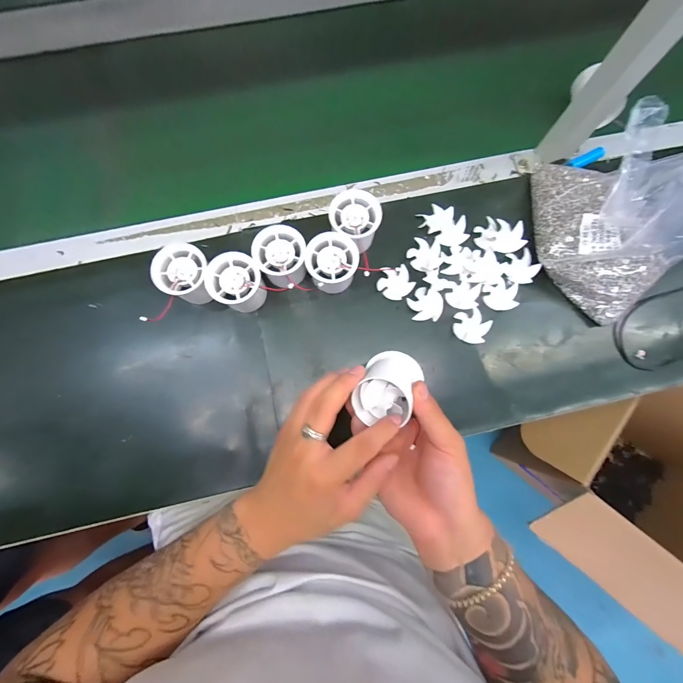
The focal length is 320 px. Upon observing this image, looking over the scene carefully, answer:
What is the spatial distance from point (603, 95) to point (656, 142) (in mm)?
205

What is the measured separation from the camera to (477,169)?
419 millimetres

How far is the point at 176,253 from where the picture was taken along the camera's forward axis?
345mm

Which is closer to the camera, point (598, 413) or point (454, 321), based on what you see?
point (454, 321)

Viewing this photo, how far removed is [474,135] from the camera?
43.8 centimetres

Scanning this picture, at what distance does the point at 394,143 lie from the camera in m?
0.422

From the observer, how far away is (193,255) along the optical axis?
347 mm

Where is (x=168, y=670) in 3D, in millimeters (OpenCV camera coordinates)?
(-120, 227, 218)

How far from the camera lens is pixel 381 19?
0.511m

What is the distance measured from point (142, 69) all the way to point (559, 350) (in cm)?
71.8

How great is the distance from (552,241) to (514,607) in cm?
36.6

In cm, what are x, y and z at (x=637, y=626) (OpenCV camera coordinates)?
(84.9, 82.0, 90.8)

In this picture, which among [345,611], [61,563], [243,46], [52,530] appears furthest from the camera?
[61,563]

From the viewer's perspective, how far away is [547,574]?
1.156 m

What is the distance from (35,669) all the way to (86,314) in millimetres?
323

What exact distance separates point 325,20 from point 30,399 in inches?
27.05

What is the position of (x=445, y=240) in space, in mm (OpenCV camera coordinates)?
(128, -124, 389)

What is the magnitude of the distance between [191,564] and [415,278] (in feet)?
1.197

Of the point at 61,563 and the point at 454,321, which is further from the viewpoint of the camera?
the point at 61,563

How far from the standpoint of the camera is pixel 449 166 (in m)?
0.418

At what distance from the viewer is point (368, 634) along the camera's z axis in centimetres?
24.7

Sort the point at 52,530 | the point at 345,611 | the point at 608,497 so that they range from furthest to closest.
the point at 608,497, the point at 52,530, the point at 345,611

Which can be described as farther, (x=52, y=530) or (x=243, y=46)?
(x=243, y=46)
